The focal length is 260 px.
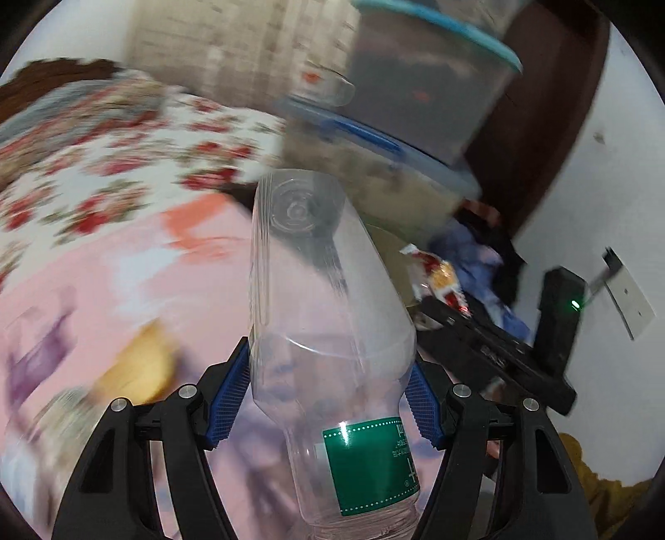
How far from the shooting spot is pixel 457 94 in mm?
356

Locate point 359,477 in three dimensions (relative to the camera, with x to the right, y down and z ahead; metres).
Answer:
(0.011, 0.063, 0.063)

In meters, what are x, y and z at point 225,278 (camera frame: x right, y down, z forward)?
(-0.130, -0.001, 0.312)

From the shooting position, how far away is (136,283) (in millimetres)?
261

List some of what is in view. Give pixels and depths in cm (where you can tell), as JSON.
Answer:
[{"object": "wrapper", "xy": [437, 276], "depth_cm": 24.4}, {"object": "bin", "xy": [395, 258]}, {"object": "clear plastic bottle", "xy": [320, 299]}, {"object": "pink sheet", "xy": [83, 291]}, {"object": "orange peel", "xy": [139, 370], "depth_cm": 18.4}, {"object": "floral bed", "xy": [104, 137]}]

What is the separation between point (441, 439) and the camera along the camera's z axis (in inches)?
2.36

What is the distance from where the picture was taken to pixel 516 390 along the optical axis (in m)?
0.146

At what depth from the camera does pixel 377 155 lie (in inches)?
17.46

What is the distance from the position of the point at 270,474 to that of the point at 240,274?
0.792ft

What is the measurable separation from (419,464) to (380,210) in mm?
458

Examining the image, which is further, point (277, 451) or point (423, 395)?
point (277, 451)

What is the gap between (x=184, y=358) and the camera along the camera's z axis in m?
0.221

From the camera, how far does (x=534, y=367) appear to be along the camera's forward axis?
0.444ft

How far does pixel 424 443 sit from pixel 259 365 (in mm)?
237

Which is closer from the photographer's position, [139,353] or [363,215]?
[139,353]

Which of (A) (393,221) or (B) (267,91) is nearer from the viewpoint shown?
(A) (393,221)

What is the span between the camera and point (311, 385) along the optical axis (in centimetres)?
8.7

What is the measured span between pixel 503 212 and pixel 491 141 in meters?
0.386
